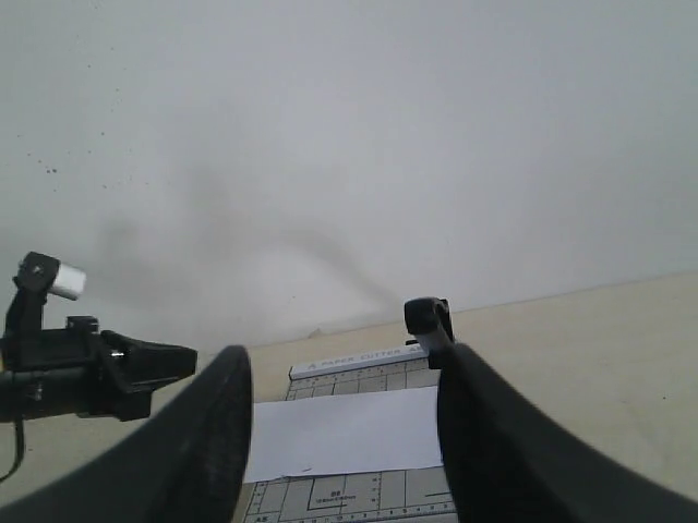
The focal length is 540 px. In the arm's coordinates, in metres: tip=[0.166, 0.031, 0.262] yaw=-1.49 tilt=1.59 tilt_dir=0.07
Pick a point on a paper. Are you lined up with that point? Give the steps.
Paper: at (369, 430)
Spot straight below the gripper: below the picture
Error right in the picture ≈ -0.045 m
Error up in the picture ≈ 0.309 m
Picture right, in the arm's axes = (cos(yaw), sin(yaw)) = (cos(-1.49), sin(-1.49)) = (0.081, -0.997)
Picture up, in the arm's axes = (-sin(yaw), cos(yaw)) = (0.997, 0.081)
Move = error right × picture right + error up × picture up = -0.045 × (0.081, -0.997) + 0.309 × (0.997, 0.081) = (0.304, 0.070) m
Goal = tip + move = (0.166, 0.031) + (0.304, 0.070) = (0.470, 0.101) m
Distance to move = √(0.304² + 0.070²) = 0.312 m
Lined up (within 0.02 m)? 0.312 ≥ 0.02, so no
